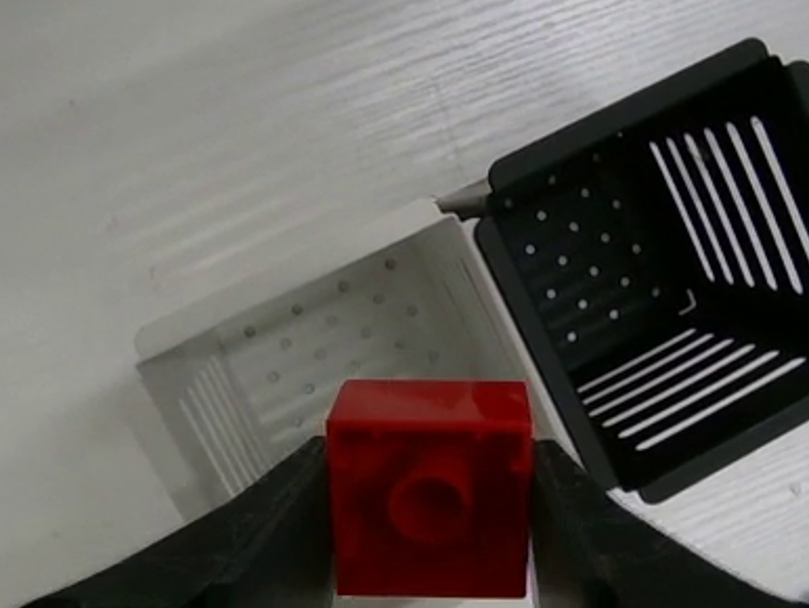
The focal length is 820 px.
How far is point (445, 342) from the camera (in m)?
0.282
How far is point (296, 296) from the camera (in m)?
0.272
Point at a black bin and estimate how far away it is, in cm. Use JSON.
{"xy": [680, 248], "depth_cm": 28.6}
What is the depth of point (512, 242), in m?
0.281
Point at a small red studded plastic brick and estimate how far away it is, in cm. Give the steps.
Position in the image: (428, 456)
Edge pixels: (429, 382), (429, 596)
Size in the image = 596 - 382 = 214 px
Actual size: about 3.6 cm
Distance = focal length * actual size / size in the image = 820 * 3.6 / 214 = 13.8 cm
